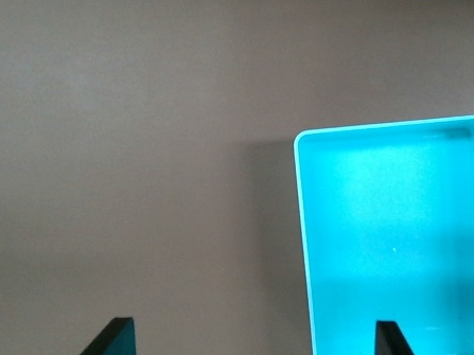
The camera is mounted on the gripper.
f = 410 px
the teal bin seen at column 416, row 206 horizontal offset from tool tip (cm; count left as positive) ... -17.9
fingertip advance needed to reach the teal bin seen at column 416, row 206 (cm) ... 35.4
